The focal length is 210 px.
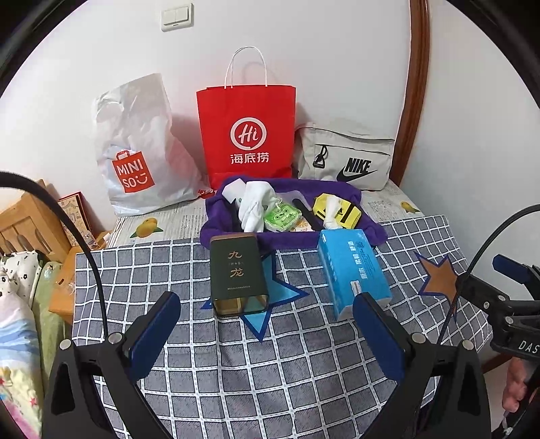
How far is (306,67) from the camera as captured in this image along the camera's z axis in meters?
0.458

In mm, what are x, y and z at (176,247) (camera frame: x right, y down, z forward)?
(-176, 25, 380)

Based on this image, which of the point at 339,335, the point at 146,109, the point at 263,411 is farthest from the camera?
the point at 146,109

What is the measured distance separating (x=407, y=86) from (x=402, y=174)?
38.1 centimetres

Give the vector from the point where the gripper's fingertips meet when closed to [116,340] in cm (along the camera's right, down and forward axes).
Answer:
(-6.0, 0.8, -7.2)

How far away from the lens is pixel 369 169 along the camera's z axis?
1.755 ft

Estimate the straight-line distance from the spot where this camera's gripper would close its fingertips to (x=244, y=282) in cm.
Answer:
15.7

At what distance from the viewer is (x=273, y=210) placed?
1.450 feet

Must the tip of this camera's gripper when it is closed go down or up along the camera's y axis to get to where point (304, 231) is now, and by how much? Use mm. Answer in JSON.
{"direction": "up", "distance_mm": 41}

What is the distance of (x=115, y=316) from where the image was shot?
0.901 feet

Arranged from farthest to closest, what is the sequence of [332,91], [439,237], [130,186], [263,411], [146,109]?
[332,91]
[439,237]
[130,186]
[146,109]
[263,411]

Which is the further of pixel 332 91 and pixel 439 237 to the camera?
pixel 332 91

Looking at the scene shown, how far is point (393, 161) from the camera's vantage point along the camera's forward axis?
719 mm

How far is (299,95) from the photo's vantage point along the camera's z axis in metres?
0.521

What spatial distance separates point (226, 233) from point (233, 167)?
228 millimetres

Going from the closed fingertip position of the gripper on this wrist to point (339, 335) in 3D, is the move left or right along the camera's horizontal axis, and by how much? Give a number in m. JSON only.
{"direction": "right", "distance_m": 0.113}

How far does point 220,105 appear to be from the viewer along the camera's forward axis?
39.5 cm

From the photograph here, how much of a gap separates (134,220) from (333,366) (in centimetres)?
53.8

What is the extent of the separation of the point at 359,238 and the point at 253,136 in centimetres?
33.1

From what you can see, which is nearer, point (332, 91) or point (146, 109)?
point (146, 109)

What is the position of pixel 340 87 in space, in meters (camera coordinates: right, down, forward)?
(0.236, -0.472, 0.513)

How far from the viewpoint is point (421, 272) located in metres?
0.361

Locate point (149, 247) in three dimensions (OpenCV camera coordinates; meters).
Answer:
(-0.236, 0.025, 0.369)

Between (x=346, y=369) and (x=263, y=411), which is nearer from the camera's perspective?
(x=263, y=411)

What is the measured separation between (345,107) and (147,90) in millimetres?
590

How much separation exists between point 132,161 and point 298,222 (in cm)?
38.6

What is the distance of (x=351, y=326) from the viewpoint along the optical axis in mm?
289
